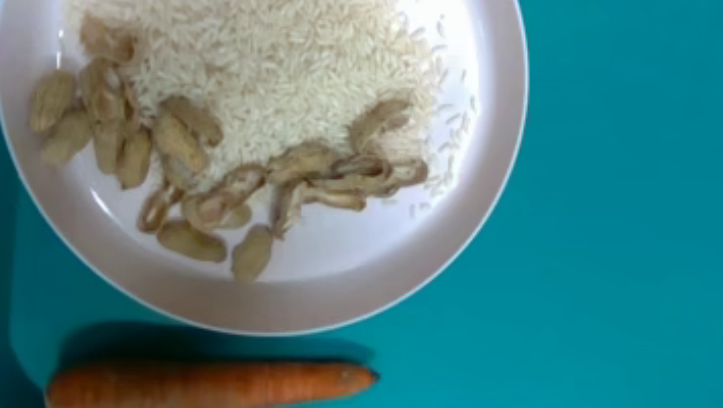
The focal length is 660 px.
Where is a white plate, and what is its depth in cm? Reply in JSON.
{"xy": [355, 262], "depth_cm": 27.4}
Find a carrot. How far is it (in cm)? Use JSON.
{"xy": [106, 396], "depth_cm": 25.2}
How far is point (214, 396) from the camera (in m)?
0.265
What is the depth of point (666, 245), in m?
0.302
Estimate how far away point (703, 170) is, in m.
0.295
